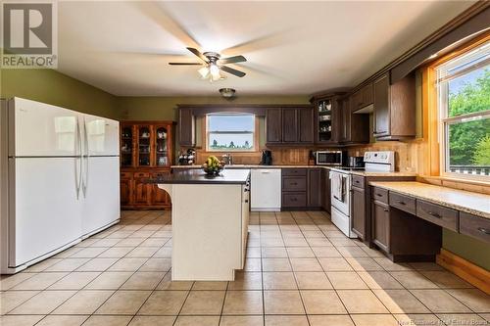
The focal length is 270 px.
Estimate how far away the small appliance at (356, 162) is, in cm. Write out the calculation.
Edges: (347, 163), (364, 163)
Actual span ≈ 30.4 cm
Span in pixels = 364 − 347 = 17 px
Distance from the camera = focal length × actual span ÷ span in pixels = 270 × 30.4 ÷ 17 = 482.8 cm
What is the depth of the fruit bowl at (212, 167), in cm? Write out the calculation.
Edges: (203, 166), (223, 166)
Actual span ≈ 23.4 cm
Span in pixels = 223 − 203 = 20 px
Distance from the camera = focal length × actual span ÷ span in pixels = 270 × 23.4 ÷ 20 = 315.9 cm
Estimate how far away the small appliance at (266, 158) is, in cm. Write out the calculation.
Edges: (266, 149), (266, 165)
Actual span ≈ 35.6 cm
Span in pixels = 165 − 149 = 16 px
Distance from the camera = focal length × actual span ÷ span in pixels = 270 × 35.6 ÷ 16 = 600.8 cm
